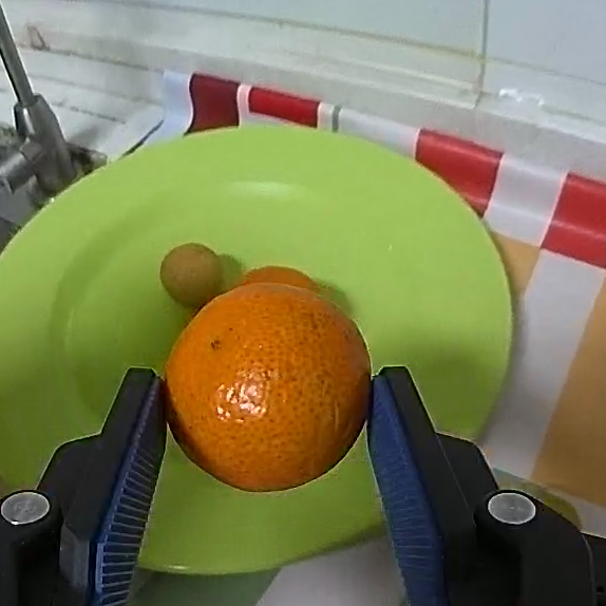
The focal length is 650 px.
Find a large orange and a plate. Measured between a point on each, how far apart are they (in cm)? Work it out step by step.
Large orange: pixel (265, 377), depth ≈ 10.8 cm
Plate: pixel (72, 305), depth ≈ 27.2 cm
Difference across the image ≈ 8.5 cm
Depth difference = 27.2 - 10.8 = 16.4 cm
Total distance = sqrt(difference across the image^2 + depth difference^2) = sqrt(8.5^2 + 16.4^2) = 18.5 cm
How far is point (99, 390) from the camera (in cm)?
24.0
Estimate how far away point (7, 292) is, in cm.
26.7
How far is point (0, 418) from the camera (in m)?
0.22
